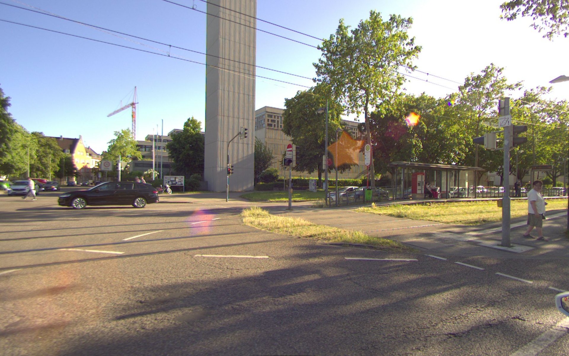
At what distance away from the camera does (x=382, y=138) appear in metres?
43.8

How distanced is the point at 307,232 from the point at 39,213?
11121 millimetres

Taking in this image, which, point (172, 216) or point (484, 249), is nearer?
point (484, 249)

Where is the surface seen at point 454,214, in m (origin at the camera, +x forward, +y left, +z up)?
(11.89, -6.82, -1.36)

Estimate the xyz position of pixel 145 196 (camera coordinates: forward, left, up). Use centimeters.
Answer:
(1698, 819, -91)

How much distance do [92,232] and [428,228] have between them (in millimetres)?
9266

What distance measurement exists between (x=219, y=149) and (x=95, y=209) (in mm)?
22059

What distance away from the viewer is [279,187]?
34.5 meters

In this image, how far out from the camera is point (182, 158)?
6312 centimetres

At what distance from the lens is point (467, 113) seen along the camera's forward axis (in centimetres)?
2610

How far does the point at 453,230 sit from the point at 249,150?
31083 millimetres

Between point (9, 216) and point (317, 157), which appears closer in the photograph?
point (9, 216)

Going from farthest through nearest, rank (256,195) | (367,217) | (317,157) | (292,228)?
(317,157), (256,195), (367,217), (292,228)

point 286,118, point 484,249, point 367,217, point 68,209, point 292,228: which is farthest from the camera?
point 286,118

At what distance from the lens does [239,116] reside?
3678cm

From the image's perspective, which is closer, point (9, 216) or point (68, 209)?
point (9, 216)

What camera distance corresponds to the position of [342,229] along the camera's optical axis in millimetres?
7632

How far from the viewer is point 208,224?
886 cm

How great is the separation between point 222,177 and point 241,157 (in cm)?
352

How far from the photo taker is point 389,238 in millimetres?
6903

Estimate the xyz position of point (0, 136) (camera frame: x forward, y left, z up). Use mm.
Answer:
(33650, 32965, 4837)

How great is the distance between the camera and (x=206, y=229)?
7948mm

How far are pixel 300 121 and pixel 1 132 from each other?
37942mm
